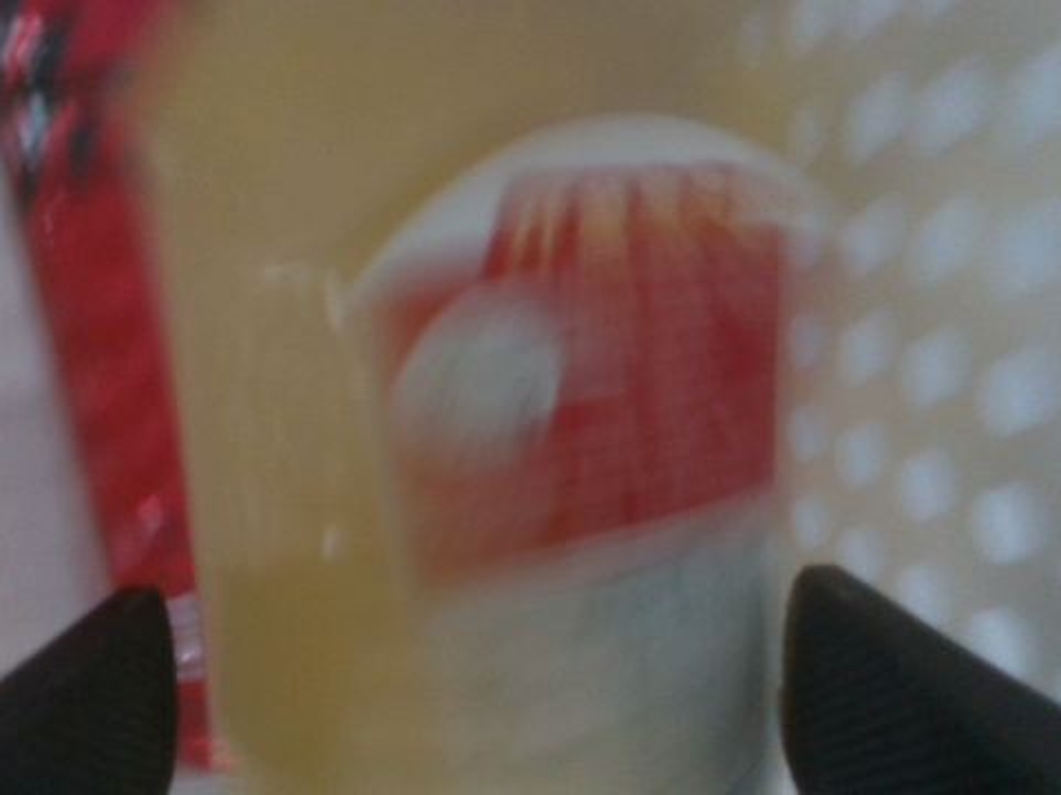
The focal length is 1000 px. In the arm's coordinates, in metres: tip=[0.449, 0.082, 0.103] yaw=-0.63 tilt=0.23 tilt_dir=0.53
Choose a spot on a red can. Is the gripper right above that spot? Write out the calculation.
Red can: pixel (67, 288)
Going straight down, the gripper lands at: (432, 478)
Error right in the image ~ -0.067 m
Error up in the image ~ 0.040 m
Image right, in the arm's axes = (cos(yaw), sin(yaw)) = (cos(-0.63), sin(-0.63)) = (0.808, -0.589)
Image up, in the arm's axes = (-sin(yaw), cos(yaw)) = (0.589, 0.808)
Move = error right * image right + error up * image up = -0.067 * (0.808, -0.589) + 0.040 * (0.589, 0.808) = (-0.031, 0.072) m
New position = tip + move = (0.449, 0.082) + (-0.031, 0.072) = (0.418, 0.154) m
Distance to move = sqrt((-0.031)**2 + 0.072**2) = 0.078 m
Lined up (within 0.02 m)? 0.078 >= 0.02, so no
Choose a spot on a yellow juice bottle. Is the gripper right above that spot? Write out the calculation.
Yellow juice bottle: pixel (487, 420)
Going straight down, the gripper lands at: (432, 478)
Error right in the image ~ 0.012 m
Error up in the image ~ 0.010 m
Image right, in the arm's axes = (cos(yaw), sin(yaw)) = (cos(-0.63), sin(-0.63)) = (0.808, -0.589)
Image up, in the arm's axes = (-sin(yaw), cos(yaw)) = (0.589, 0.808)
Move = error right * image right + error up * image up = 0.012 * (0.808, -0.589) + 0.010 * (0.589, 0.808) = (0.016, 0.001) m
New position = tip + move = (0.449, 0.082) + (0.016, 0.001) = (0.465, 0.083) m
Distance to move = sqrt(0.016**2 + 0.001**2) = 0.016 m
Lined up (within 0.02 m)? 0.016 < 0.02, so yes
